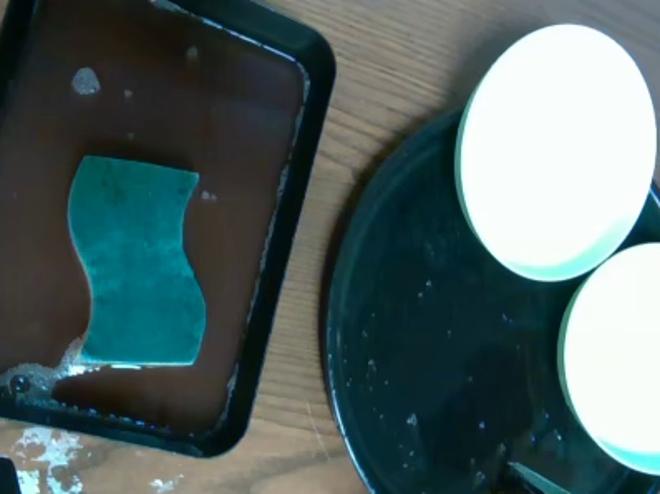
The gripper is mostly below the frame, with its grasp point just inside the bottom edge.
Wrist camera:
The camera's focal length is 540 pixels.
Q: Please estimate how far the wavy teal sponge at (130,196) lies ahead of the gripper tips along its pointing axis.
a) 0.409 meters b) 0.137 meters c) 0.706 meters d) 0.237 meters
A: d
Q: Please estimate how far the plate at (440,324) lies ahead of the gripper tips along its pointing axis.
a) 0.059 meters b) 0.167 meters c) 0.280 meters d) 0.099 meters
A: c
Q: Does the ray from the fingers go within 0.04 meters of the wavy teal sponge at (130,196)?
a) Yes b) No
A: b
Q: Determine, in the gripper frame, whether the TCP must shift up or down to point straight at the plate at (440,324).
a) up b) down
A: b
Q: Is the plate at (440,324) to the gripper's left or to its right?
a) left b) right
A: b
